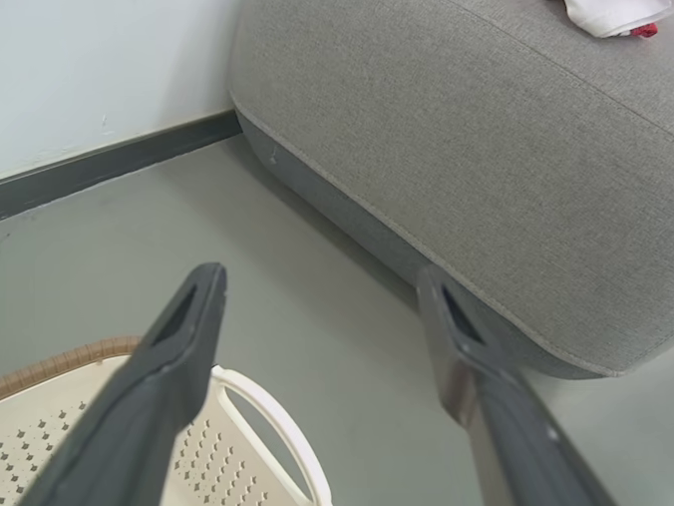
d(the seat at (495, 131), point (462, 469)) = 13 inches
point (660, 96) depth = 15 inches
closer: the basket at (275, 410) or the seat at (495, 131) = the basket
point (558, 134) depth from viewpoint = 15 inches
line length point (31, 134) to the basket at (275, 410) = 15 inches
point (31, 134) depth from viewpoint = 18 inches
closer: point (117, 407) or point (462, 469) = point (117, 407)
